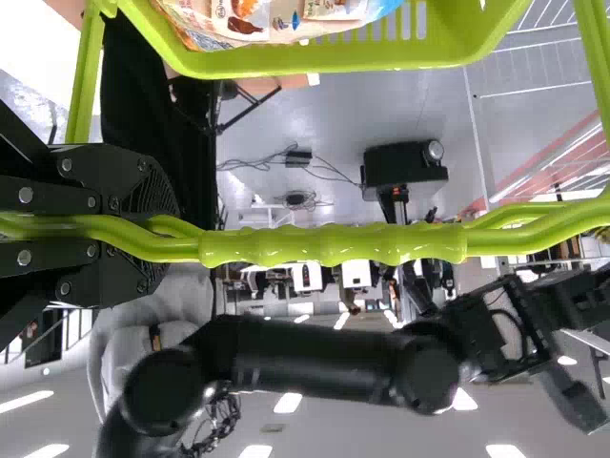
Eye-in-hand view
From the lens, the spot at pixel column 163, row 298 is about 115 cm away.
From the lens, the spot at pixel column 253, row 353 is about 38 cm away.
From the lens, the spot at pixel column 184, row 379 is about 37 cm away.
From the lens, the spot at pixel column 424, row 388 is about 36 cm away.
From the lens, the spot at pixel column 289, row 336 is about 40 cm away.
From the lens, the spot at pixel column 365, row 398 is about 38 cm away.
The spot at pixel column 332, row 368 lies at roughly 38 cm from the camera.
